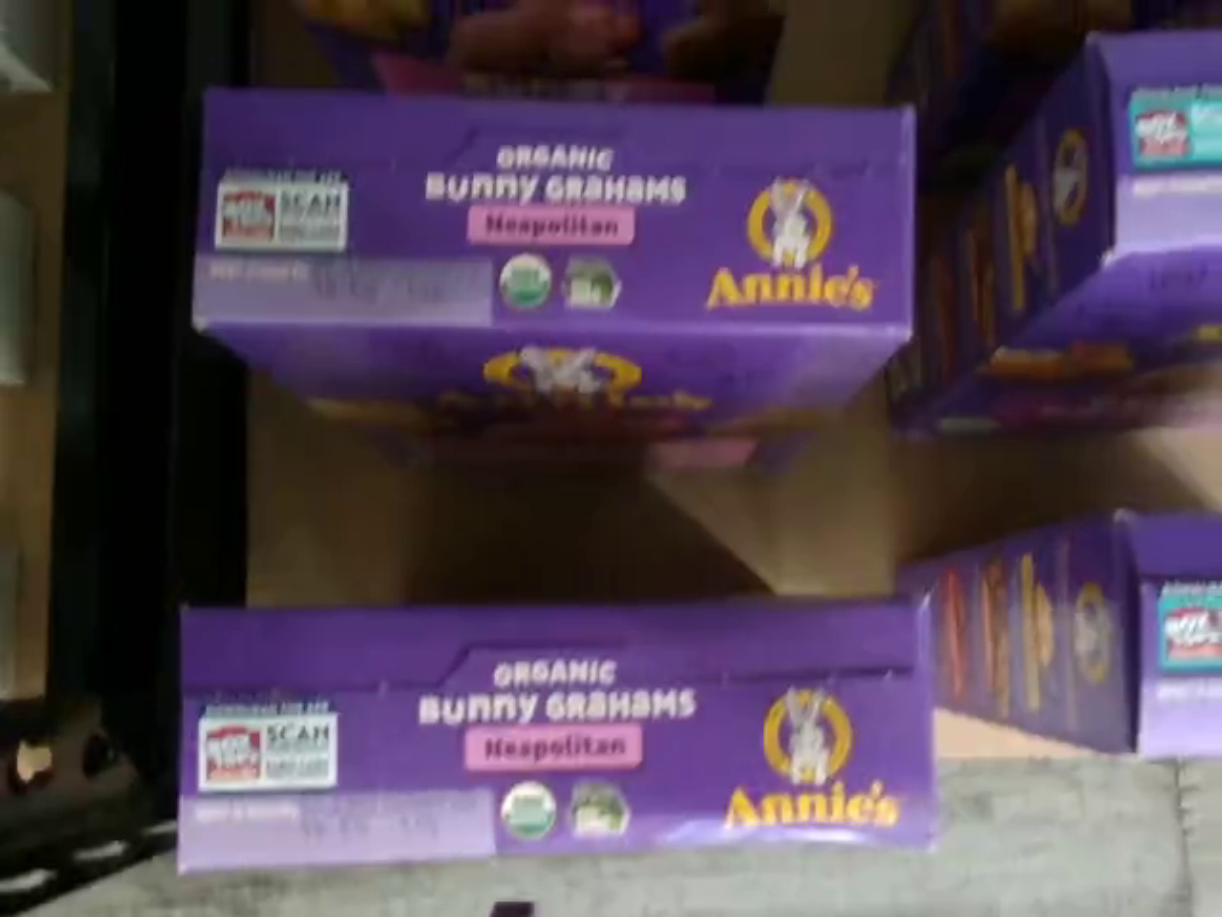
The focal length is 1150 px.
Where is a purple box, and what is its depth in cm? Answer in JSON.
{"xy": [417, 734], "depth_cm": 20.5}
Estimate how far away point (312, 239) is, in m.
0.22
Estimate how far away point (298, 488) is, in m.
0.42
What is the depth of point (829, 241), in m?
0.22
